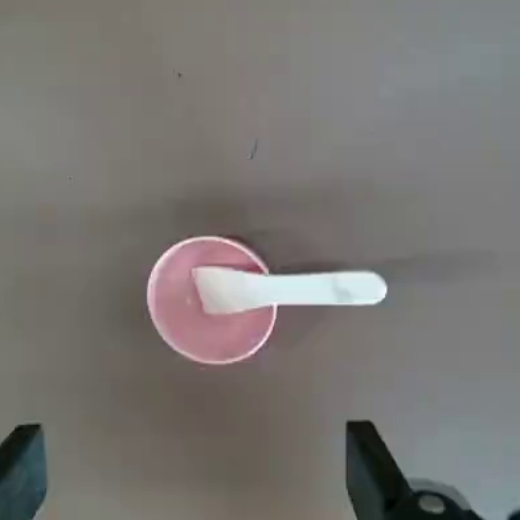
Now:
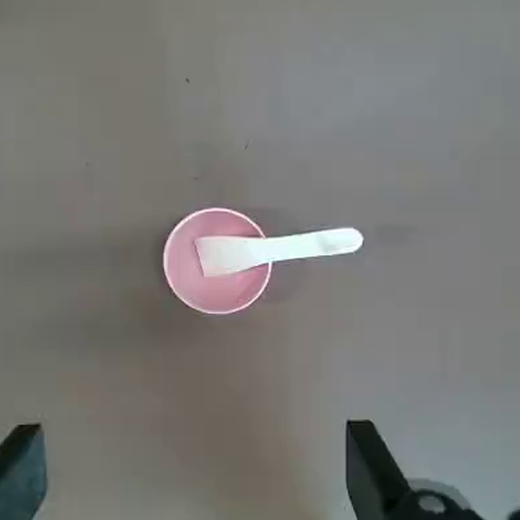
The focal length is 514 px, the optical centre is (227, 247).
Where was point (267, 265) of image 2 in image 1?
[272, 307]
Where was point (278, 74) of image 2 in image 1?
[288, 67]
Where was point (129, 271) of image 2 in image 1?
[119, 302]
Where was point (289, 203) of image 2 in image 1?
[303, 226]
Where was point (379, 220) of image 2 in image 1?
[415, 249]
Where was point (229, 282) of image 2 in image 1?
[229, 323]
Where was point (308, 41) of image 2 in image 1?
[327, 22]
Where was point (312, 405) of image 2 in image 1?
[334, 468]
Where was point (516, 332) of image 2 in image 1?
out of view
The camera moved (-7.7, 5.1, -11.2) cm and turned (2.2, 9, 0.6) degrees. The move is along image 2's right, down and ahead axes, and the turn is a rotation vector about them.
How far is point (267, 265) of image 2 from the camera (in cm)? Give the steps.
Same point in image 1: (272, 307)
Lens distortion: small
Corrected for the turn = (272, 307) rotated by (-2.2, -9, -0.6) degrees = (192, 327)
Shift in x = 192 - 267 = -75 px
Pixels from centre = 192 - 227 = -35 px
Depth = (focal length · move right - pixels from centre · move ahead) / shift = (514 · (-7.7) - (-35) · (-11.2)) / (-75) = (-3957.8 - 392) / (-75) = -4349.8 / (-75) = 58.0 cm
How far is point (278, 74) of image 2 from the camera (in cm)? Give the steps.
Same point in image 1: (288, 67)
Lens distortion: small
Corrected for the turn = (288, 67) rotated by (-2.2, -9, -0.6) degrees = (205, 90)
Shift in x = 205 - 278 = -73 px
Pixels from centre = 205 - 227 = -22 px
Depth = (focal length · move right - pixels from centre · move ahead) / shift = (514 · (-7.7) - (-22) · (-11.2)) / (-73) = (-3957.8 - 246.4) / (-73) = -4204.2 / (-73) = 57.6 cm
